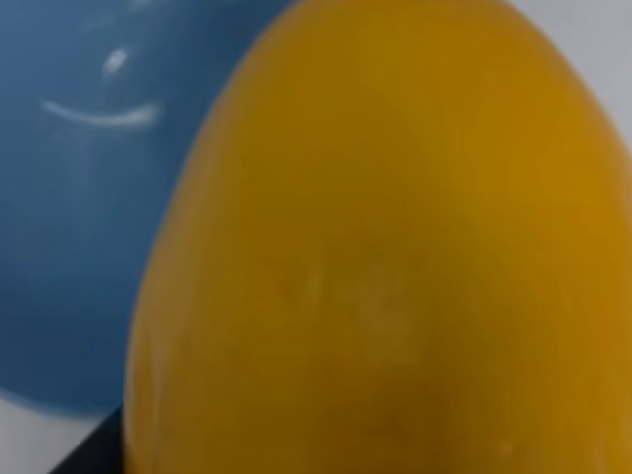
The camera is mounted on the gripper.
Guess how far the spot at pixel x=94, y=439 is from the lens. Answer in a sentence. It's roughly 10.1 cm from the lens.
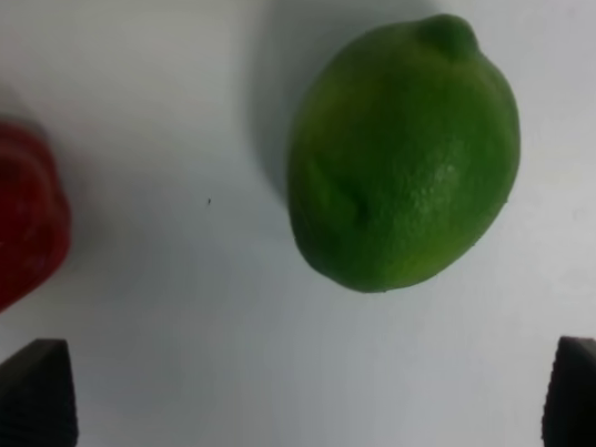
Guess how far the spot at pixel x=32, y=185 is from the lens. Answer in a sentence. It's roughly 21.6 cm from the lens.
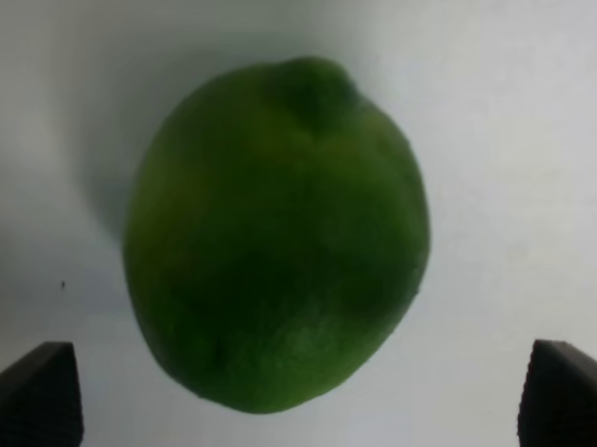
Guess how far the spot at pixel x=109, y=397 is from the lens. Answer in a sentence. It's roughly 20.4 cm from the lens.
